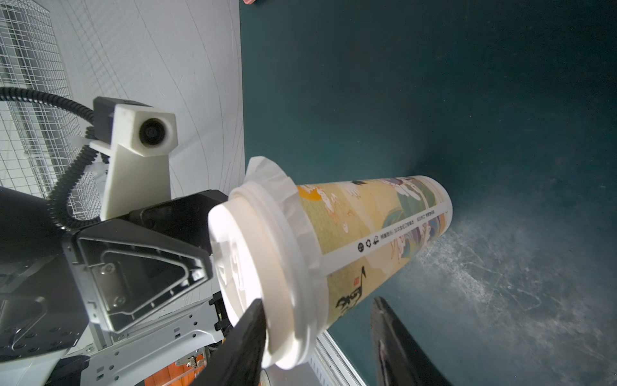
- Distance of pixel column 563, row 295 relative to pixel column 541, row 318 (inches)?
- roughly 0.9 in
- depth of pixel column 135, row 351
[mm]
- It's roughly 336 mm from the lens.
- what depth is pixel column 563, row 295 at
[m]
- Estimated at 0.147 m.
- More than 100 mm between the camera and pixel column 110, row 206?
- Yep
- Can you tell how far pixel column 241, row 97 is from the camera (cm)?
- It's 59.5 cm away.
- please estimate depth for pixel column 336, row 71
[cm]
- About 29.1 cm.
